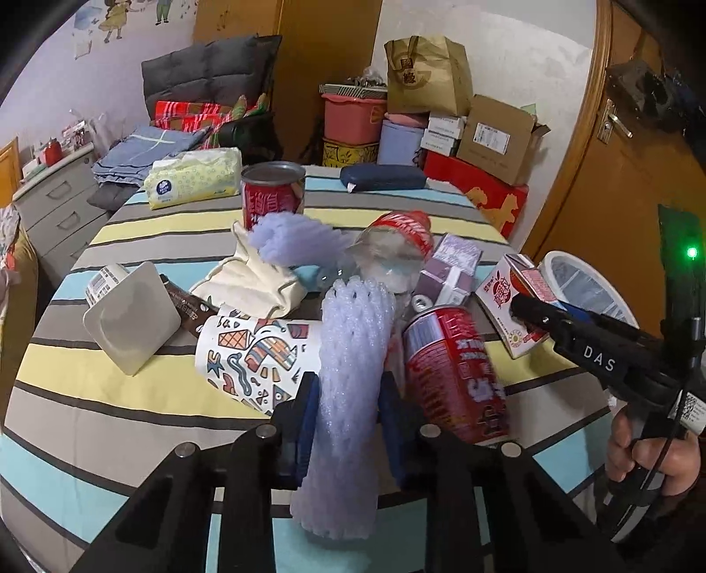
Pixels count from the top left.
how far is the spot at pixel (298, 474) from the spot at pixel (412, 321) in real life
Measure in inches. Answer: 4.5 inches
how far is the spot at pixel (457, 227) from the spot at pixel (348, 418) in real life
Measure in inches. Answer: 12.7 inches
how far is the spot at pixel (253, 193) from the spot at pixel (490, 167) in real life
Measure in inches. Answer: 34.1 inches
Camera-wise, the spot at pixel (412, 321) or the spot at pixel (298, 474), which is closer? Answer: the spot at pixel (298, 474)
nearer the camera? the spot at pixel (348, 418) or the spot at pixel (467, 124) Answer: the spot at pixel (348, 418)
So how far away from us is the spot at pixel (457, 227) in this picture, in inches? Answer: 13.2 inches
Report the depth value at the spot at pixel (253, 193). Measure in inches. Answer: 6.8 inches
